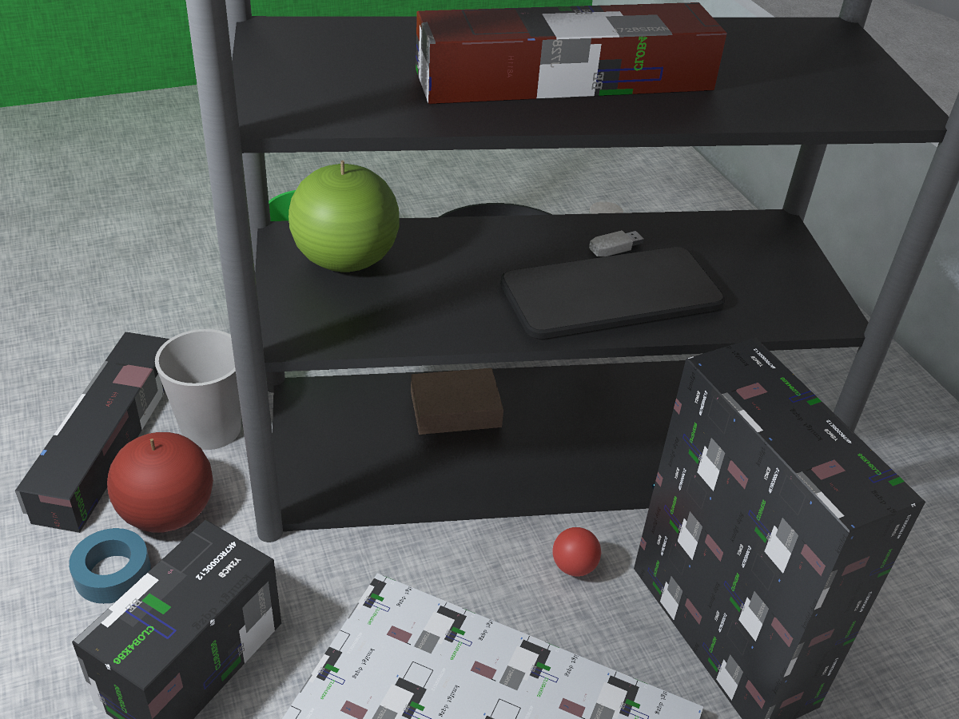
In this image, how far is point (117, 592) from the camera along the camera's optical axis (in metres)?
0.74

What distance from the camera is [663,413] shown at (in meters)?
0.91

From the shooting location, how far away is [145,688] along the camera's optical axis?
0.61 meters

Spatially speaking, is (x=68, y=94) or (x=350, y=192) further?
(x=68, y=94)

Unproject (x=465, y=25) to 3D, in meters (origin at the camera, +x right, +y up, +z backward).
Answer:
(-0.008, 0.199, -0.613)

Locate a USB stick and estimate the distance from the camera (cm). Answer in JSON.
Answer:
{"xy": [614, 243], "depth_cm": 79.7}

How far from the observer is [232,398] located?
831 millimetres

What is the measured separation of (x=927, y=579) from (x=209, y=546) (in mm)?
543

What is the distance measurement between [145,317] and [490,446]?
1.207 feet

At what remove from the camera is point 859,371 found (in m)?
0.76

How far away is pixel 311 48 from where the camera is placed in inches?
26.32

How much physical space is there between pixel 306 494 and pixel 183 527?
0.10 m

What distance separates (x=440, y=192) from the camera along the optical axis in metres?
1.18

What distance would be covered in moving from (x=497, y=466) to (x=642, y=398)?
160mm

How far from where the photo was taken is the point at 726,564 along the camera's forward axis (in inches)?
26.30

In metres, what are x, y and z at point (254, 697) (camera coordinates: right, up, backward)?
(-0.152, -0.228, -0.692)

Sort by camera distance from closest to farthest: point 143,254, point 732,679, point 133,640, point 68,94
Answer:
1. point 133,640
2. point 732,679
3. point 143,254
4. point 68,94

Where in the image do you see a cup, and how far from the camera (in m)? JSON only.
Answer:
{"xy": [201, 402], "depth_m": 0.814}

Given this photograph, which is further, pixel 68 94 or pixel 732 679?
pixel 68 94
